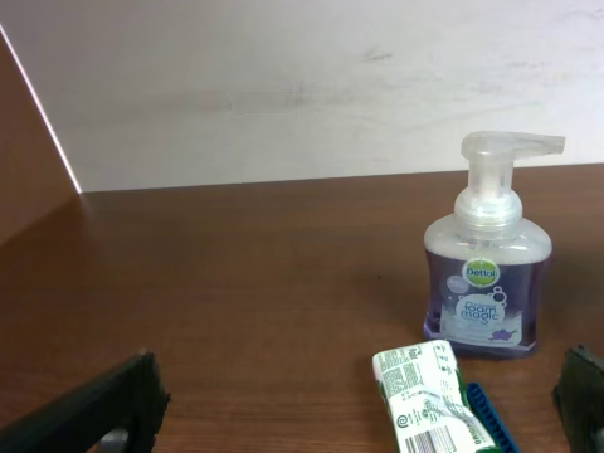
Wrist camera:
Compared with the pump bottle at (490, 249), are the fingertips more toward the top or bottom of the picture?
Bottom.
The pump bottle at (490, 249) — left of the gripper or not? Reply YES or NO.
NO.
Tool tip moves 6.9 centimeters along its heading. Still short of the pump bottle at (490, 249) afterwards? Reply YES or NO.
YES.
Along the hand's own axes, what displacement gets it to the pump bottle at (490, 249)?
Right by 7.9 centimeters / down by 5.3 centimeters / forward by 15.3 centimeters.
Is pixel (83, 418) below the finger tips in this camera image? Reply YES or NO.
YES.
